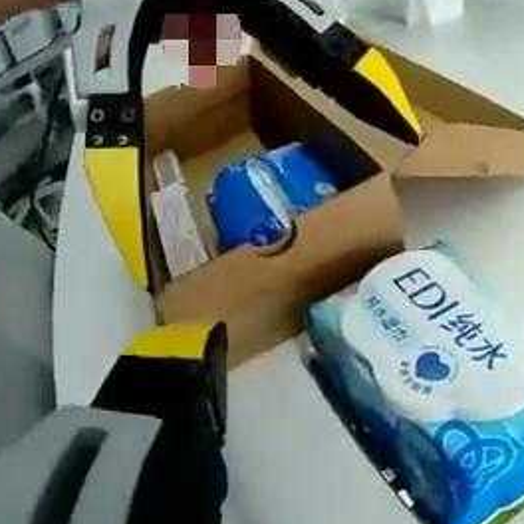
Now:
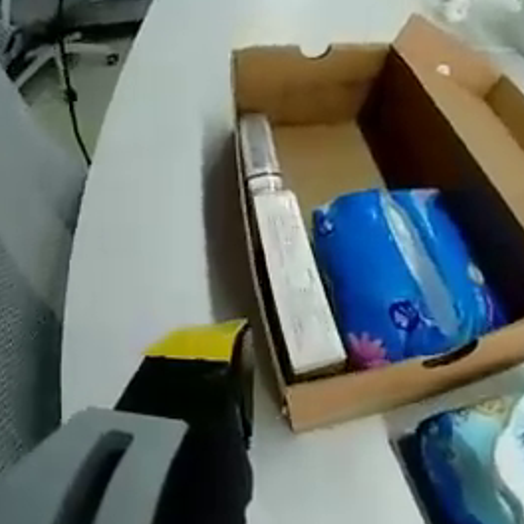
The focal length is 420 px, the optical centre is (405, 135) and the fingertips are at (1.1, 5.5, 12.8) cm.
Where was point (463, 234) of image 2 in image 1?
[321, 166]
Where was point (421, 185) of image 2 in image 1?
[286, 144]
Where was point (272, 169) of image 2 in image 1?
[178, 183]
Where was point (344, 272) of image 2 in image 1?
[223, 224]
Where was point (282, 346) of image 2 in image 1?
[165, 273]
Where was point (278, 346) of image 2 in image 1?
[162, 274]
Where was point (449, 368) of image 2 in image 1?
[292, 259]
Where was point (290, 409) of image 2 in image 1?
[161, 307]
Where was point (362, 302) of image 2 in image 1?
[235, 239]
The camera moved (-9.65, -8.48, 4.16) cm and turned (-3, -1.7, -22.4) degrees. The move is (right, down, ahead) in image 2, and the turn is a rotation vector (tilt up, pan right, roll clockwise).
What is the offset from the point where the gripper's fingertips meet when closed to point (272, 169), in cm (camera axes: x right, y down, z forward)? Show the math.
Match in image 1: (178, 183)
Lens distortion: too large to triangulate
Depth ≈ 31.6 cm
Right of the camera ≈ -10.4 cm
Down from the camera ≈ 2.6 cm
From the fingertips = (right, down, depth) - fingertips = (-10.4, 2.6, 31.6) - (1.1, 5.5, 12.8) = (-11.5, -2.9, 18.8) cm
If I closed now, would that point be between the fingertips? no
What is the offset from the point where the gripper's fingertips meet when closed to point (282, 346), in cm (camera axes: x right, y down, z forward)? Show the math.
Match in image 1: (165, 273)
Lens distortion: too large to triangulate
Depth ≈ 18.5 cm
Right of the camera ≈ -6.2 cm
Down from the camera ≈ 10.6 cm
From the fingertips = (right, down, depth) - fingertips = (-6.2, 10.6, 18.5) - (1.1, 5.5, 12.8) = (-7.3, 5.1, 5.7) cm
If I closed now, would that point be between the fingertips? no
